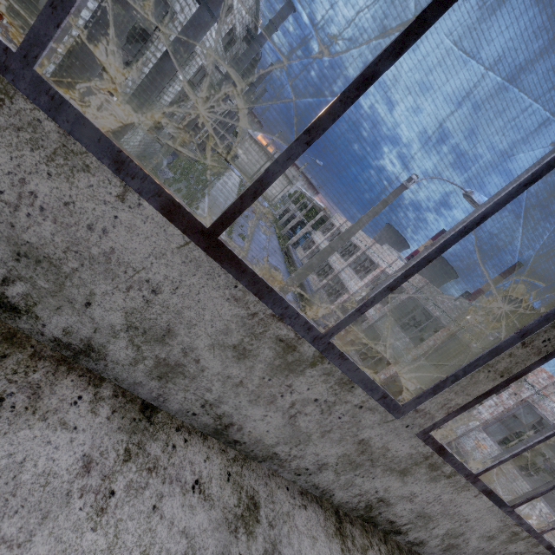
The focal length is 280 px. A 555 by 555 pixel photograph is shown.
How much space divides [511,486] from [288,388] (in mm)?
14314

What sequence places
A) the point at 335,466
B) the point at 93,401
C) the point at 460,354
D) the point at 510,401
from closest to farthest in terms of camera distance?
the point at 93,401 → the point at 335,466 → the point at 510,401 → the point at 460,354

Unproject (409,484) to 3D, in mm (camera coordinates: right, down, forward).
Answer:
(928, 1451, 1947)

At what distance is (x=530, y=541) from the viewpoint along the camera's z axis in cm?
255

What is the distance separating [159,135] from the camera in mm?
19062

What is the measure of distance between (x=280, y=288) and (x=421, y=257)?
27.2ft

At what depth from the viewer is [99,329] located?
1.20 meters

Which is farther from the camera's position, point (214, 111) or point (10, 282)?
point (214, 111)

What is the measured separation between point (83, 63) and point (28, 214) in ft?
23.8

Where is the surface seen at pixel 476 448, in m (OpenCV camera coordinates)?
(8.40, 7.23, 11.72)

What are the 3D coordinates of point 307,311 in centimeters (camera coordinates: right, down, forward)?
(263, 301, 2442)

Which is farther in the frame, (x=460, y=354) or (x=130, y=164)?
(x=460, y=354)

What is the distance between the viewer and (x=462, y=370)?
1.51 metres

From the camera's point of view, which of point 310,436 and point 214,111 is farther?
point 214,111

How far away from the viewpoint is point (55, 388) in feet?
3.67

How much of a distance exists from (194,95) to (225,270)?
21.8m

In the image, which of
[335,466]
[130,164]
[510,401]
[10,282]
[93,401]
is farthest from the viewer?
[510,401]

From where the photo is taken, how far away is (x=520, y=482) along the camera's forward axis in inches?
402

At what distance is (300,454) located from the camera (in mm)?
1692

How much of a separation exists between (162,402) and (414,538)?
2.47 m

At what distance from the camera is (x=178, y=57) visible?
9.07 meters

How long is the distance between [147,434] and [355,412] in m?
1.08

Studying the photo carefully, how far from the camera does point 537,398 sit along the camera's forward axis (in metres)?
11.4
